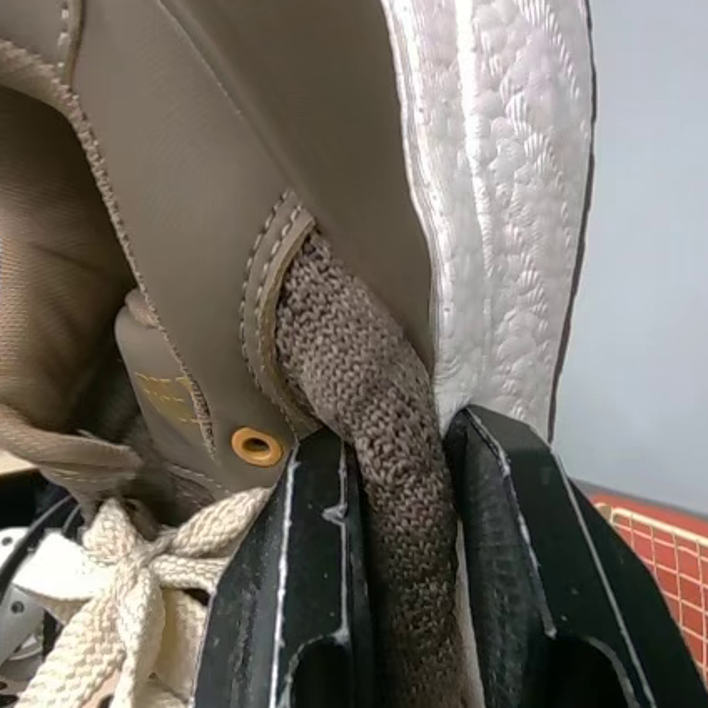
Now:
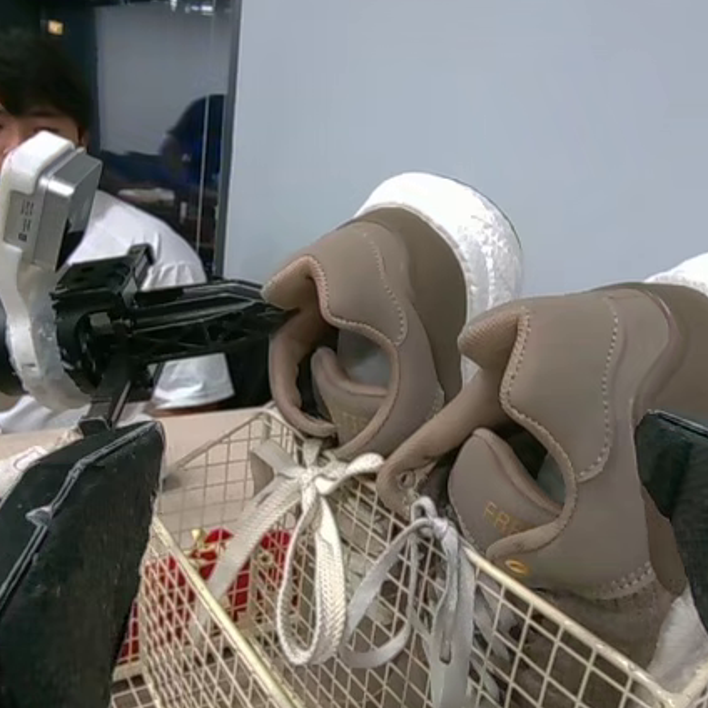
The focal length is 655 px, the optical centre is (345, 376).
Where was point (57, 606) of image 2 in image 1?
on the gripper
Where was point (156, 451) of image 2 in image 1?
on the gripper
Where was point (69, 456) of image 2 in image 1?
on the gripper
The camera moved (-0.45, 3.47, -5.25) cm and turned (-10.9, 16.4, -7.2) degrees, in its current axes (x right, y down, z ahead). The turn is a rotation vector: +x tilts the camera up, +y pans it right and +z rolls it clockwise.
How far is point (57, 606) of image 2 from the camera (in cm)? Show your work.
In image 1: it moves with the camera, so can't triangulate
Estimated depth ≈ 6.6 cm
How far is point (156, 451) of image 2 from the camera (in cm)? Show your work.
In image 1: it moves with the camera, so can't triangulate
Estimated depth ≈ 9.7 cm
